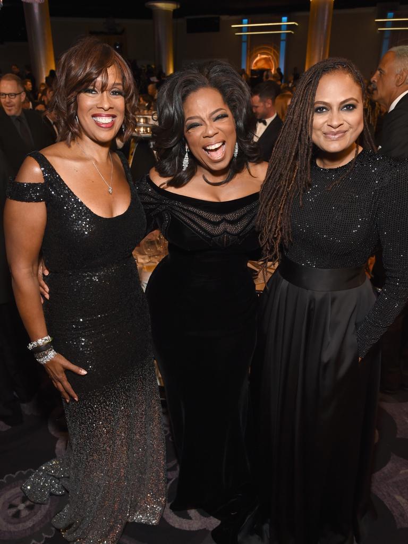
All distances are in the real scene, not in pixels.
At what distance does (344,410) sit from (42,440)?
1769 mm

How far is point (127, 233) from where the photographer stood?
1558mm

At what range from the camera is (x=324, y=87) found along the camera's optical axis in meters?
1.33

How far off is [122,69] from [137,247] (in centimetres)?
130

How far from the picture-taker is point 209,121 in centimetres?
169

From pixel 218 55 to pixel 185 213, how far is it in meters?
20.4

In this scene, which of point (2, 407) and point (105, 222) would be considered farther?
point (2, 407)

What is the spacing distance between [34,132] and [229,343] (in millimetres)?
3198

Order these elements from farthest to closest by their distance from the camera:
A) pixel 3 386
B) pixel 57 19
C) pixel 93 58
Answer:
pixel 57 19 → pixel 3 386 → pixel 93 58

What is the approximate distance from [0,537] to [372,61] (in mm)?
19894

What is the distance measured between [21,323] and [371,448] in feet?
6.79

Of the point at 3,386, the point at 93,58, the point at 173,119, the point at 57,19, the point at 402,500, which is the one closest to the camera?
the point at 93,58

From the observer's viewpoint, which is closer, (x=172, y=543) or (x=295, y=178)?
(x=295, y=178)

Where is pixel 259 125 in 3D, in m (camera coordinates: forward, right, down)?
(5.03, 0.62, -1.63)

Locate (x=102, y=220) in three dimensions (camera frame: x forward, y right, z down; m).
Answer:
(1.46, -0.33, -0.17)

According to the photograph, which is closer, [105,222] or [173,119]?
[105,222]

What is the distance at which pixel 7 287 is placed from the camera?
2.53 metres

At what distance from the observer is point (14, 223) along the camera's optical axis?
1.35 m

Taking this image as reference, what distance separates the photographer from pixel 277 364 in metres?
1.69

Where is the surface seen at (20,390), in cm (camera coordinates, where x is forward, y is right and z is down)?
(286, -116, 75)

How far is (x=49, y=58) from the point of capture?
40.5ft

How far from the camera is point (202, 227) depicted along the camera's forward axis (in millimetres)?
1754

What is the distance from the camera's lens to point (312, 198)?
147 cm
